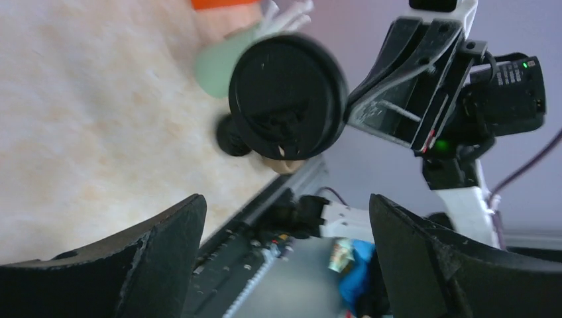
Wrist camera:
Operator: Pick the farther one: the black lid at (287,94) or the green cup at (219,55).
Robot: the green cup
